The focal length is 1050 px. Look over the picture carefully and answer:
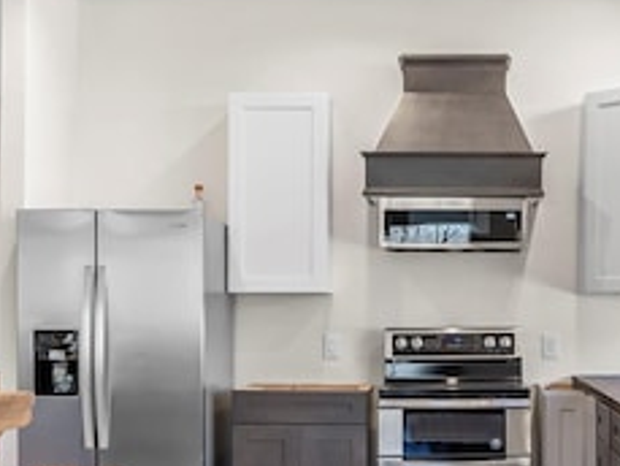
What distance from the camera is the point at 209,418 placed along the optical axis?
526 cm

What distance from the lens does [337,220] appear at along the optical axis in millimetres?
5815

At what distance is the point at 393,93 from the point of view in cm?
587

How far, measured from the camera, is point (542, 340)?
564cm

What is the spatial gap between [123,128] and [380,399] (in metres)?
2.12

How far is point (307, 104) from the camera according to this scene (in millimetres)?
5563

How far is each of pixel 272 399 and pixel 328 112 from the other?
1527 millimetres

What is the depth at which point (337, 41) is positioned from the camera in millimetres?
5928

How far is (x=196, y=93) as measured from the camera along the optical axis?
6000mm

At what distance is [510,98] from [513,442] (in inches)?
74.3

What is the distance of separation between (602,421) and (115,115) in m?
3.14

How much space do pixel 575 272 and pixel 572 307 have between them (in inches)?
7.7

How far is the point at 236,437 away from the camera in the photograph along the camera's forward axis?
5.31m

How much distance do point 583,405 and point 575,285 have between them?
0.70m

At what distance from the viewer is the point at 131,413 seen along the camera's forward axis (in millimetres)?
5165

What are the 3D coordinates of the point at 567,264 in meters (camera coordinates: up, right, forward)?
(-0.17, 1.42, 5.69)

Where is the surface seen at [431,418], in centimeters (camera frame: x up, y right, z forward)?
(-93, 61, 516)

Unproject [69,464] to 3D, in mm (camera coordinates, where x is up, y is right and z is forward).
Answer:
(-1119, -1145, 5154)
